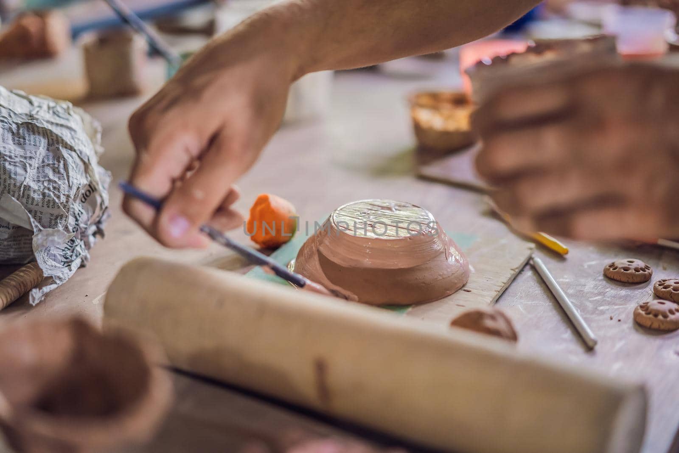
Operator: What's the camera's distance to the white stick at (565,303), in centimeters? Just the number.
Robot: 65.5
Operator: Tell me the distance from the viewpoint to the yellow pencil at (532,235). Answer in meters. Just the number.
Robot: 0.763
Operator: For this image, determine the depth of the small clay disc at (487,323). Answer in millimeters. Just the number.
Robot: 573
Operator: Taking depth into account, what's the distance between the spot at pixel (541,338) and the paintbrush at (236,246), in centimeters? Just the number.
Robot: 21.3
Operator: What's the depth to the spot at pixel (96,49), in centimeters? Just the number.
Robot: 113.1
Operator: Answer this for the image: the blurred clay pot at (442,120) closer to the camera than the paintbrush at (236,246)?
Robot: no
